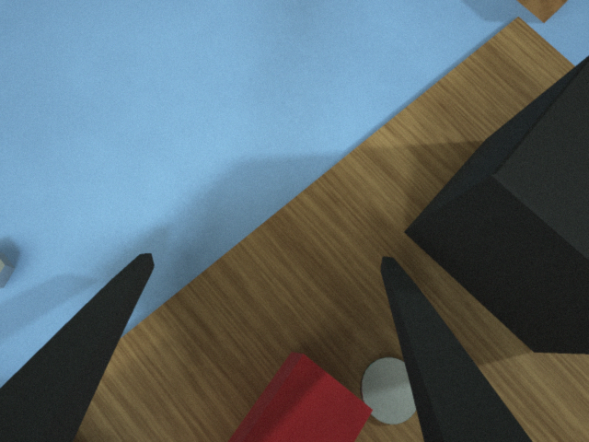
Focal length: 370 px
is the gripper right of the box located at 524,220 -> No
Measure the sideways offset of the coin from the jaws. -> 4.4 cm to the right
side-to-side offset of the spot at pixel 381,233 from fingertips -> 4.6 cm to the right
